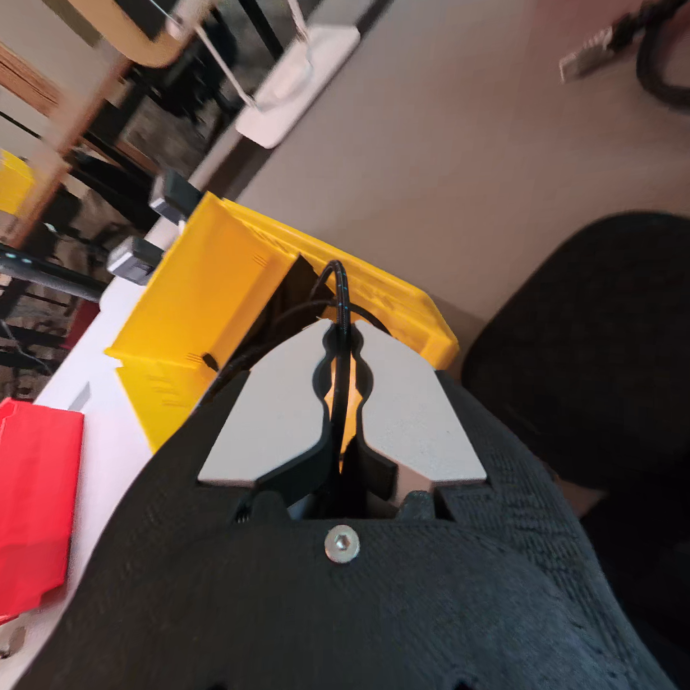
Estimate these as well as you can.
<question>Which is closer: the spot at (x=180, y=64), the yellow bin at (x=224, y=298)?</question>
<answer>yellow bin at (x=224, y=298)</answer>
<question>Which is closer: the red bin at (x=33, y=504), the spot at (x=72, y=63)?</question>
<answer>red bin at (x=33, y=504)</answer>
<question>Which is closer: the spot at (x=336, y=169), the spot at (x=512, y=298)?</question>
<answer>spot at (x=512, y=298)</answer>
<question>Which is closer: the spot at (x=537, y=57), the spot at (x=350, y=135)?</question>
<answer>spot at (x=537, y=57)</answer>
